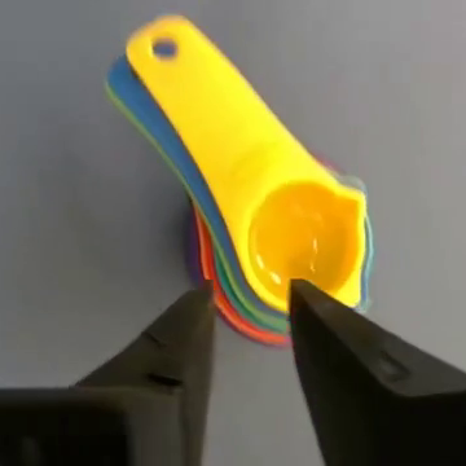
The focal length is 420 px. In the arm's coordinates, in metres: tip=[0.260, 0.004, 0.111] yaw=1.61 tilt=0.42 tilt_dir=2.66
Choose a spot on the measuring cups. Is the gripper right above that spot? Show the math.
Measuring cups: at (256, 220)
Where the gripper would land: (191, 266)
Offset right in the picture ≈ 0.015 m
Offset up in the picture ≈ 0.022 m
Picture right, in the arm's axes = (cos(yaw), sin(yaw)) = (cos(1.61), sin(1.61)) = (-0.039, 0.999)
Picture up, in the arm's axes = (-sin(yaw), cos(yaw)) = (-0.999, -0.039)
Move = offset right * picture right + offset up * picture up = 0.015 * (-0.039, 0.999) + 0.022 * (-0.999, -0.039) = (-0.023, 0.014) m
New position = tip + move = (0.260, 0.004) + (-0.023, 0.014) = (0.237, 0.018) m
Length of the move = sqrt((-0.023)^2 + 0.014^2) = 0.027 m
Lined up (within 0.02 m)? 0.027 >= 0.02, so no
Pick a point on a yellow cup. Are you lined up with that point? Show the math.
Yellow cup: at (295, 240)
Where the gripper would land: (191, 266)
Offset right in the picture ≈ 0.034 m
Offset up in the picture ≈ 0.015 m
Picture right, in the arm's axes = (cos(yaw), sin(yaw)) = (cos(1.61), sin(1.61)) = (-0.039, 0.999)
Picture up, in the arm's axes = (-sin(yaw), cos(yaw)) = (-0.999, -0.039)
Move = offset right * picture right + offset up * picture up = 0.034 * (-0.039, 0.999) + 0.015 * (-0.999, -0.039) = (-0.016, 0.033) m
New position = tip + move = (0.260, 0.004) + (-0.016, 0.033) = (0.244, 0.037) m
Length of the move = sqrt((-0.016)^2 + 0.033^2) = 0.037 m
Lined up (within 0.02 m)? 0.037 >= 0.02, so no
